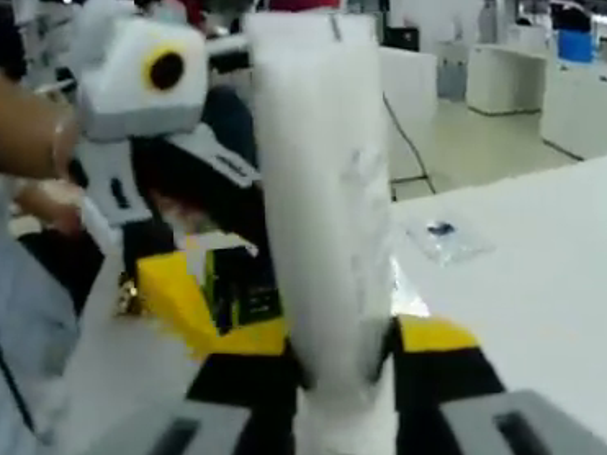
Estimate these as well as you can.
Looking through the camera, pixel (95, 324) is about 23.8 centimetres away.
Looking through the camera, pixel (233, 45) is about 31.5 centimetres away.
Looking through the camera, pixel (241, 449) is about 5.7 centimetres away.
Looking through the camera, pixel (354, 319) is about 8.5 centimetres away.
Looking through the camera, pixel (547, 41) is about 210.1 centimetres away.
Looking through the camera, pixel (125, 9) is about 14.9 centimetres away.
